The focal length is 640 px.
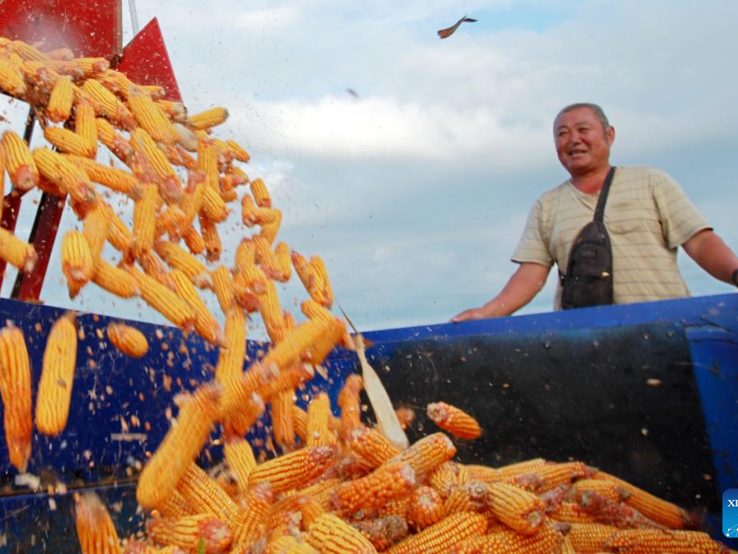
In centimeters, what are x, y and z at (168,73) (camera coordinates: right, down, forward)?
(-121, -123, 387)

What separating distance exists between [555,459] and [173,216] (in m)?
1.80

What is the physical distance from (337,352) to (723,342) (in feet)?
5.38

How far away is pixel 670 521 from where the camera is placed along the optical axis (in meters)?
2.25

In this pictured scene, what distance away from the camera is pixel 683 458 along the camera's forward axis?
90.1 inches

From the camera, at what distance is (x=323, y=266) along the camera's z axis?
9.41ft

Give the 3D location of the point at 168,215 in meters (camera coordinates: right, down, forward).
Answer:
(-0.82, -0.25, 2.61)

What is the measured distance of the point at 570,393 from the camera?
248 cm

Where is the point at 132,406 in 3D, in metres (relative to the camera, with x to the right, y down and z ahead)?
(-0.87, 0.47, 2.35)

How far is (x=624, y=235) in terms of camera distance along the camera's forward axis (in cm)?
320

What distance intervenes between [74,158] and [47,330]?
32.9 inches

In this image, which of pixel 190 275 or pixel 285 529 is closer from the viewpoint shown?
pixel 285 529

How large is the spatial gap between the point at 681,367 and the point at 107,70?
2993 mm

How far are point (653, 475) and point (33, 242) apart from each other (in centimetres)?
314

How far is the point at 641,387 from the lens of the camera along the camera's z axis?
2.36m

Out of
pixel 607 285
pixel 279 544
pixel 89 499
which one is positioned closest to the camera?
pixel 279 544

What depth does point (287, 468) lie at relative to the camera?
2.01 meters

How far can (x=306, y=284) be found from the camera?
2815mm

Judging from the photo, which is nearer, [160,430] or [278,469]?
[278,469]

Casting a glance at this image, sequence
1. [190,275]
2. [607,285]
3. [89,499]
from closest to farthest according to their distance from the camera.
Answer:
[89,499], [190,275], [607,285]

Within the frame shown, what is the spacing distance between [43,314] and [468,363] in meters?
1.62

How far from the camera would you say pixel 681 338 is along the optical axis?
2331 mm

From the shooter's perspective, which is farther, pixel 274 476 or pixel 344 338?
pixel 344 338
